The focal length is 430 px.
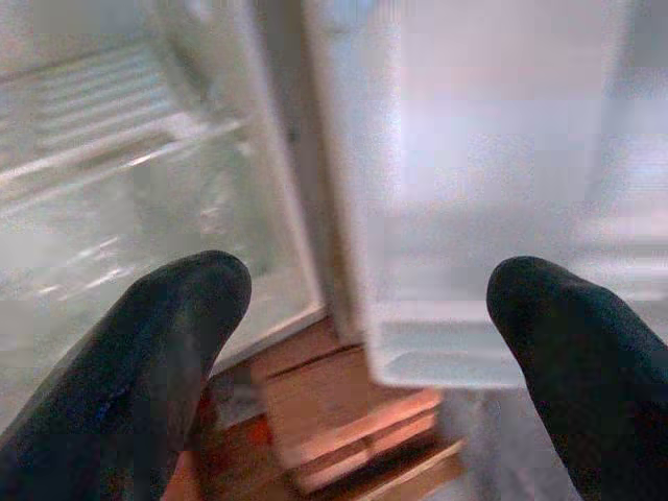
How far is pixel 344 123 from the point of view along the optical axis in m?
0.216

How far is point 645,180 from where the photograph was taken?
322 millimetres

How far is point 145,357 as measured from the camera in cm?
6.1

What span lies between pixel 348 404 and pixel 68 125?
16.75 inches

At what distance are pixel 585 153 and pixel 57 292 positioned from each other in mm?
539

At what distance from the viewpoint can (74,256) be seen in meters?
0.454

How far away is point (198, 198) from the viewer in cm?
47.7

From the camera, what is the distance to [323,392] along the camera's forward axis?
0.529 meters

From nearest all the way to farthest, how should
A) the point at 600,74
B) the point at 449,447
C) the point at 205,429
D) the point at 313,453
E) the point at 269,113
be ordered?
the point at 600,74 → the point at 269,113 → the point at 313,453 → the point at 449,447 → the point at 205,429

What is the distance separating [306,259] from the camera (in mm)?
481

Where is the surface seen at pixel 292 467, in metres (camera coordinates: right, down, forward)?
(-0.052, 0.259, 0.512)

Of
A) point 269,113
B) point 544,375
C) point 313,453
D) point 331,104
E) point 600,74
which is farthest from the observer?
point 313,453

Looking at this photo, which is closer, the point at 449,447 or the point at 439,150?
the point at 439,150

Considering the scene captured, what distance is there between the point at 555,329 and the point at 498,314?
22mm

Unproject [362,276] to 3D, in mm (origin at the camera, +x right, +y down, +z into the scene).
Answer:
(19, 16, 306)

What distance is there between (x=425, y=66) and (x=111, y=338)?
264mm

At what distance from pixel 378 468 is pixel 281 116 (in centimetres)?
49.6

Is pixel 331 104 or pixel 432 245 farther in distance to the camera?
pixel 432 245

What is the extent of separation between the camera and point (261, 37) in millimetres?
296

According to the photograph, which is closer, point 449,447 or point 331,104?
point 331,104

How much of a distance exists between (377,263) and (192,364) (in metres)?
0.235

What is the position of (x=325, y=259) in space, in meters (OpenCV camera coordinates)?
(-0.011, 0.006, 0.434)

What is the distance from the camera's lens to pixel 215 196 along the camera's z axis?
19.13 inches
